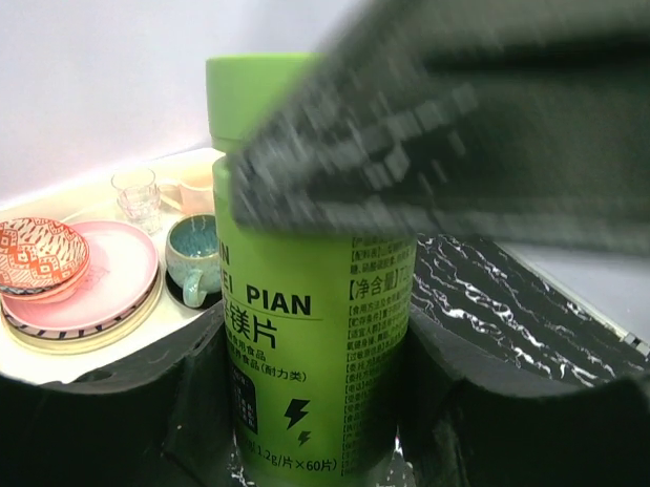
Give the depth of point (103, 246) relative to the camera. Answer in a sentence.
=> The camera is separated from point (103, 246) by 61.1 centimeters.
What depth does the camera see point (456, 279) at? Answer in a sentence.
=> From where the picture was taken, point (456, 279) is about 66.6 centimeters away.
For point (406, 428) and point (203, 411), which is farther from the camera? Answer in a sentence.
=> Looking at point (406, 428) and point (203, 411), the one further back is point (406, 428).
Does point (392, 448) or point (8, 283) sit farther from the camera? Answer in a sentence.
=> Between point (392, 448) and point (8, 283), the greater distance from the camera belongs to point (8, 283).
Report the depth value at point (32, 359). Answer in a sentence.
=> Relative to the camera, point (32, 359) sits at a depth of 50.3 centimeters.
